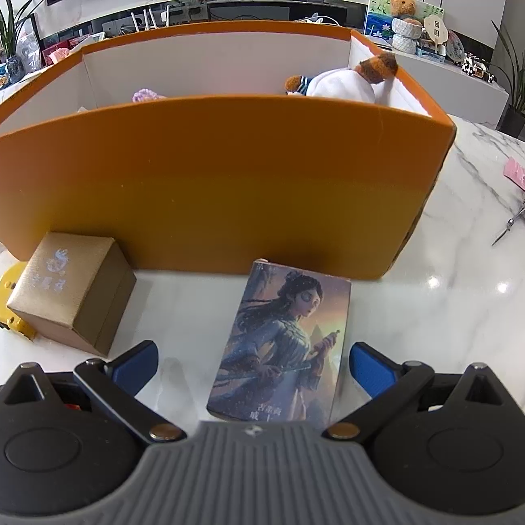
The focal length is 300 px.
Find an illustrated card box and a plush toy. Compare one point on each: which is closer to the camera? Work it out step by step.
Illustrated card box: pixel (279, 365), depth ≈ 13.3 cm
Plush toy: pixel (349, 84), depth ≈ 15.8 cm
Comparison: 13.3 < 15.8
Closer to the camera: illustrated card box
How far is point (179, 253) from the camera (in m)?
0.174
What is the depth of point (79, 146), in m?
0.112
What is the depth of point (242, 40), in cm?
23.1
